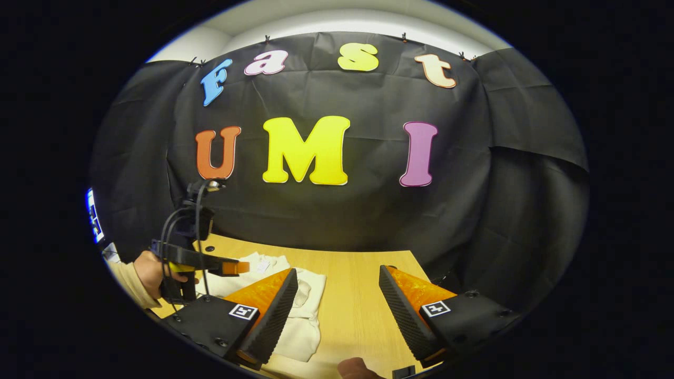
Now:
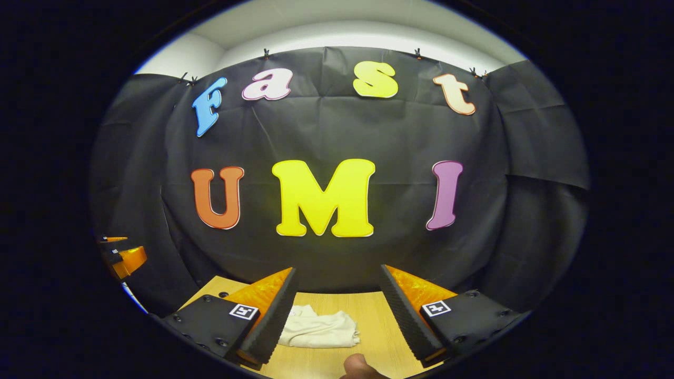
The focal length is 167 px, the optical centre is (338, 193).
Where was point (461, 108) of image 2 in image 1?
[440, 81]
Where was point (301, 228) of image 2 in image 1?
[284, 175]
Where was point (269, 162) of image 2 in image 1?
[262, 121]
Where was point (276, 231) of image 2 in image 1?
[262, 178]
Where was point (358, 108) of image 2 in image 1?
[341, 78]
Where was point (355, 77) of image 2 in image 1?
[340, 55]
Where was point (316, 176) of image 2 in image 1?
[299, 129]
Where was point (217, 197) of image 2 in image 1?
[216, 153]
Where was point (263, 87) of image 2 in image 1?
[262, 65]
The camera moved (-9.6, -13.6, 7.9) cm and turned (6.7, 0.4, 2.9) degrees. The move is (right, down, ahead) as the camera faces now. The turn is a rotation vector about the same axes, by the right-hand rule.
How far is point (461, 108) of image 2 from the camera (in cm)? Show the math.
Match in image 1: (440, 81)
Lens distortion: too large to triangulate
Depth ≈ 50.8 cm
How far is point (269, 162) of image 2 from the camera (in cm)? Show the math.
Match in image 1: (262, 121)
Lens distortion: too large to triangulate
Depth ≈ 56.4 cm
